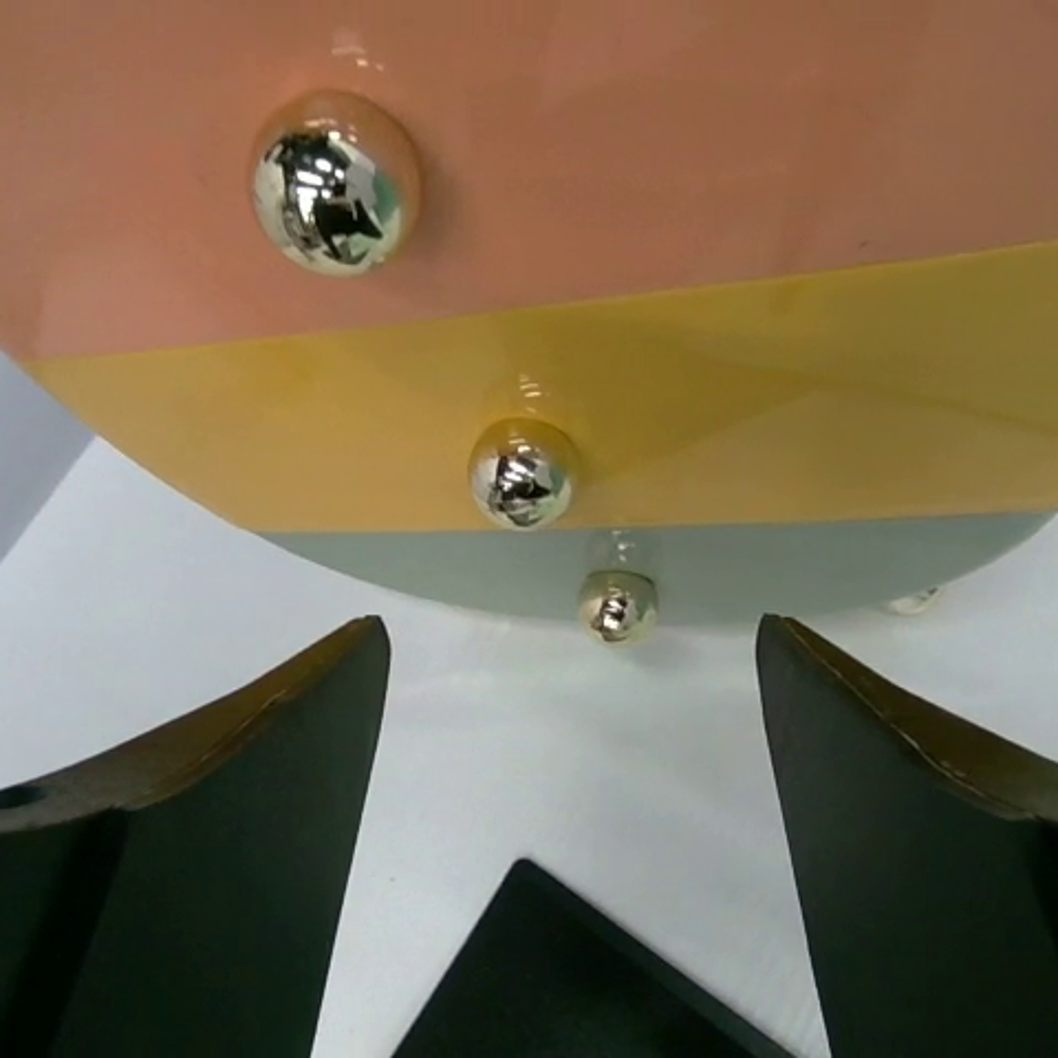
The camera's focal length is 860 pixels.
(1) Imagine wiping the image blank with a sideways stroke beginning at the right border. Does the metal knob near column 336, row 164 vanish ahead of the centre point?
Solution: no
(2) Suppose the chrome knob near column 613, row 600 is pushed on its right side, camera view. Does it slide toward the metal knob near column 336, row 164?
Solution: yes
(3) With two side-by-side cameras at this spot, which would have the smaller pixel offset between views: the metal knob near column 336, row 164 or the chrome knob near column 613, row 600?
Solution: the chrome knob
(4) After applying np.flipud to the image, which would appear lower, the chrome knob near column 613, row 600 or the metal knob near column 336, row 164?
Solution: the metal knob
